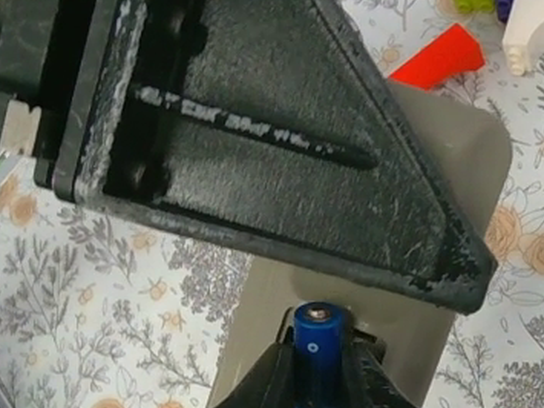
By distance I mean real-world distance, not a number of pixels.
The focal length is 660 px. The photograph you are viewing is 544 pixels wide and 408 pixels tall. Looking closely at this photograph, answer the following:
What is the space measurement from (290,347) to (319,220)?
27 millimetres

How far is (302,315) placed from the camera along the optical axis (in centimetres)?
13.6

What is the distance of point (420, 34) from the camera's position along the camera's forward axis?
1.599 feet

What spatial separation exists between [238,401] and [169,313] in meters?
0.40

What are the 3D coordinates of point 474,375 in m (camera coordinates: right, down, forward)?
(0.120, 0.101, 0.379)

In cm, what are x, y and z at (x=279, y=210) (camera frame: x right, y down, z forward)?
(0.2, 0.2, 13.6)

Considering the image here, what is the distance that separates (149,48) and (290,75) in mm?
27

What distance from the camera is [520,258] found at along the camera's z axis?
0.39 metres

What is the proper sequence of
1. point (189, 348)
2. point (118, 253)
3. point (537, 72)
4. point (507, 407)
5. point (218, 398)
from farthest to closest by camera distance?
point (118, 253)
point (189, 348)
point (537, 72)
point (507, 407)
point (218, 398)

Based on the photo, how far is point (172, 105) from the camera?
128 mm

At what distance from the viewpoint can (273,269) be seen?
5.93 inches

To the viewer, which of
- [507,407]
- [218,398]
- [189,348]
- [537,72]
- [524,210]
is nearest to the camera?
[218,398]

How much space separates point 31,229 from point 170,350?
0.19 meters

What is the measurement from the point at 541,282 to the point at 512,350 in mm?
44

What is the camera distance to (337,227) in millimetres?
134

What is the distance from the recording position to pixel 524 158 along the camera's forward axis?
417 millimetres

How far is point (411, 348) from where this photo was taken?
0.14 m

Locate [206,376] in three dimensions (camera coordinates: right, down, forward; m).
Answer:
(-0.046, 0.121, 0.459)

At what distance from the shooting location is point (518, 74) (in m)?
0.44

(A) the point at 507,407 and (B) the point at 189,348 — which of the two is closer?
(A) the point at 507,407

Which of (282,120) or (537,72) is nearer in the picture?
(282,120)

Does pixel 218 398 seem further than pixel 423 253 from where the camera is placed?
Yes
